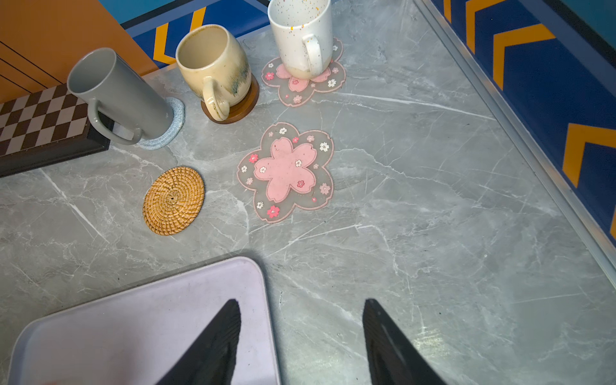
Once the image is turned upside down by a half-turn rotation, is the grey cup at (116, 94) on the left or right of the speckled white cup at (298, 39)? -> right
If this photo were printed on clear film and viewed from the back, would the grey cup at (116, 94) be on the right or left of the speckled white cup at (298, 39)? -> right
If the photo were mistakenly rotated 180 degrees and then flipped left-to-right, which side of centre would the rattan coaster at (176, 193) be on, right or left? -> left
Would pulling the rattan coaster at (176, 193) to the left bring it closer to the centre of the photo? -> no
